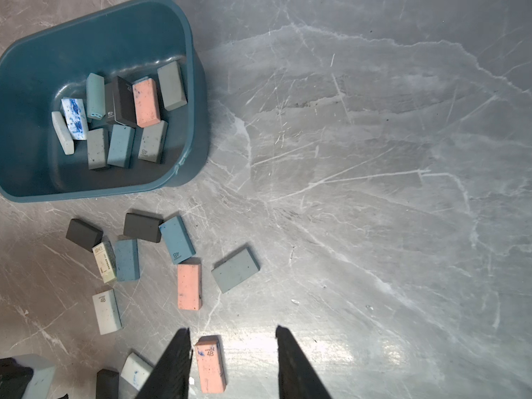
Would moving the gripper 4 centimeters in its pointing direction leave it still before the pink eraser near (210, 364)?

yes

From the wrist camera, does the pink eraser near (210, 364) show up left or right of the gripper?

left

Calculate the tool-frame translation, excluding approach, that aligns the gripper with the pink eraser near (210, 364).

2.5 centimeters left; 15.4 centimeters down

